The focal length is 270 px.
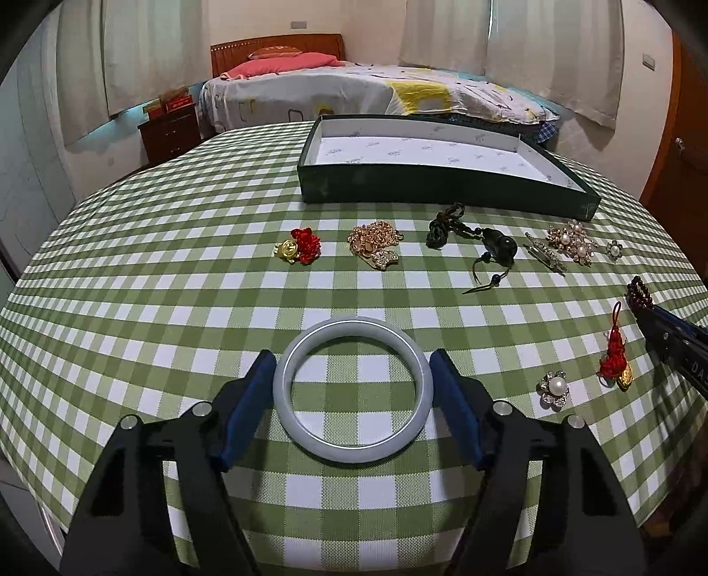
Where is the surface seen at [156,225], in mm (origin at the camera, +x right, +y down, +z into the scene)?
(-195, -60, 213)

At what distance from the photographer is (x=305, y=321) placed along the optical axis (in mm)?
141

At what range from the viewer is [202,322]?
0.138 m

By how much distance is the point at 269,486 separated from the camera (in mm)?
84

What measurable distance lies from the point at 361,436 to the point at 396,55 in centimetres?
262.3

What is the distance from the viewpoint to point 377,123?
345 mm

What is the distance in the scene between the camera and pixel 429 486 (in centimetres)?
8.4

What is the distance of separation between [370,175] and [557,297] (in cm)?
16.7

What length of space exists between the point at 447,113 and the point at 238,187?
24.36 inches

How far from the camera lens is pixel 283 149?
328 mm

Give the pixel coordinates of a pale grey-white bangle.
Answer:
(292, 426)

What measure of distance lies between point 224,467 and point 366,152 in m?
0.332

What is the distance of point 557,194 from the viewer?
20.6cm

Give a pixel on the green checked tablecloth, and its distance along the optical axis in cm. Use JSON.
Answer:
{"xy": [177, 288], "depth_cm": 15.6}

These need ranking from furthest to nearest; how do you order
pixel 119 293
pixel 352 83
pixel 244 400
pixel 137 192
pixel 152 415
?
1. pixel 352 83
2. pixel 137 192
3. pixel 119 293
4. pixel 152 415
5. pixel 244 400

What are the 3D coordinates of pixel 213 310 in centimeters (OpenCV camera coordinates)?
(-8.3, 1.4, 14.5)

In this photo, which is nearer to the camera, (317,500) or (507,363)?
(317,500)

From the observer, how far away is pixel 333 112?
2.069 ft

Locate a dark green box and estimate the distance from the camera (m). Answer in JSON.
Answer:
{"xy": [443, 191], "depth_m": 0.214}

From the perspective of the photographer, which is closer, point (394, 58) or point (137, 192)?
point (137, 192)
